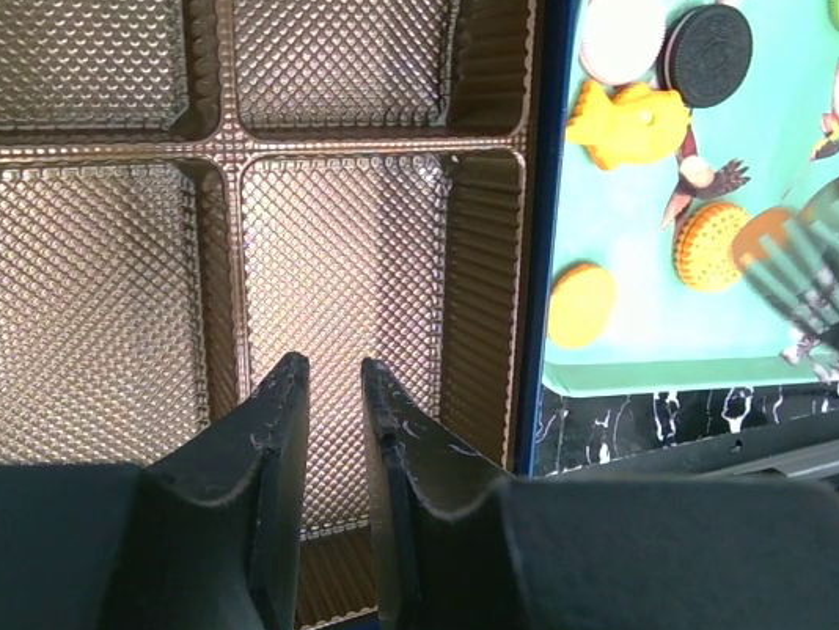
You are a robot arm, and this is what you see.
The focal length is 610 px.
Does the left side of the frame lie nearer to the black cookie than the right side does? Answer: No.
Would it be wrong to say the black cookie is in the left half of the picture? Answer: Yes.
